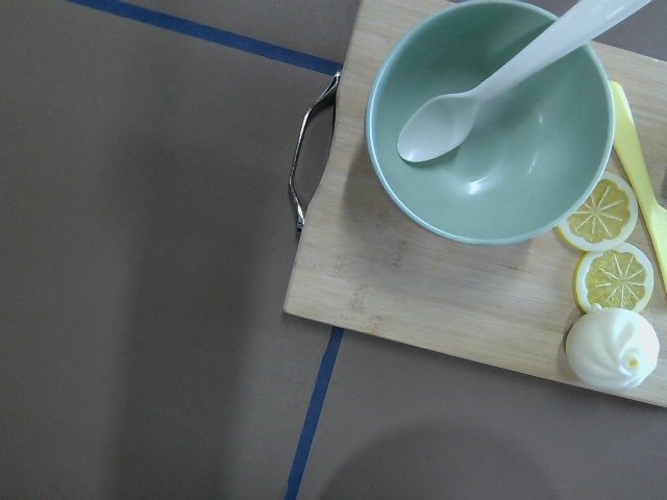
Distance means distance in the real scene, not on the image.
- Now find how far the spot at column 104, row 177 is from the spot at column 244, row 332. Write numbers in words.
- Six inches
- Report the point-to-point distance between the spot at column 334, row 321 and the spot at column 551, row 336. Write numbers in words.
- Six inches
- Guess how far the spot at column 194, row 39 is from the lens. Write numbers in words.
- Thirteen inches
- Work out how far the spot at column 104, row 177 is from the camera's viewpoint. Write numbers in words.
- Fourteen inches
